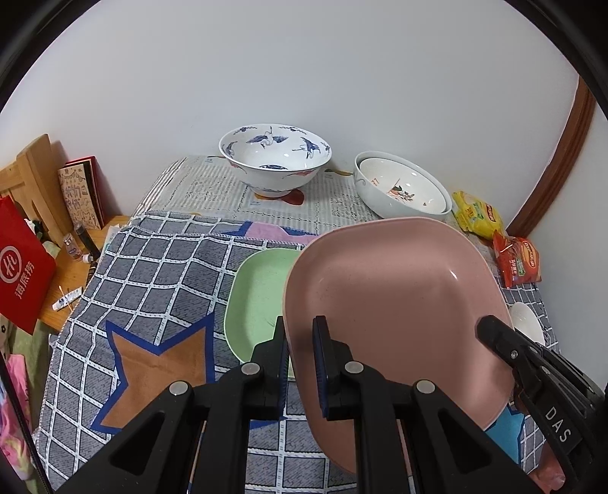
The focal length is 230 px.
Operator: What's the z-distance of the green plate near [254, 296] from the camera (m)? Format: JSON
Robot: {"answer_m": 0.255}
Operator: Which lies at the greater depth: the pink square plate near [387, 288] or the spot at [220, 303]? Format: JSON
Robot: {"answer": "spot at [220, 303]"}
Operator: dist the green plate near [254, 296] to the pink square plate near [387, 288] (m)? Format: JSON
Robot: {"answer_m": 0.154}
